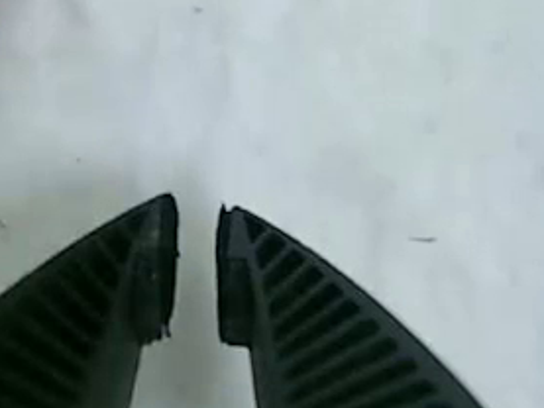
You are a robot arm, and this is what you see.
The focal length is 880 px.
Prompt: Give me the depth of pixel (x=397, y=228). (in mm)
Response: 182

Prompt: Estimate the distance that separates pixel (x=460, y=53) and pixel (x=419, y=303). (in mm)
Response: 52

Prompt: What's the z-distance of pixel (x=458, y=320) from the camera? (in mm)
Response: 181

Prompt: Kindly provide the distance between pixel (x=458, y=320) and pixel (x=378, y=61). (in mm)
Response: 55

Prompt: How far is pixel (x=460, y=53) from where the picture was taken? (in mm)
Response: 184

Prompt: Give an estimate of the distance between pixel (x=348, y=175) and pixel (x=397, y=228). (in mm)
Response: 15

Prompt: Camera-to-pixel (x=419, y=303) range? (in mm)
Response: 181

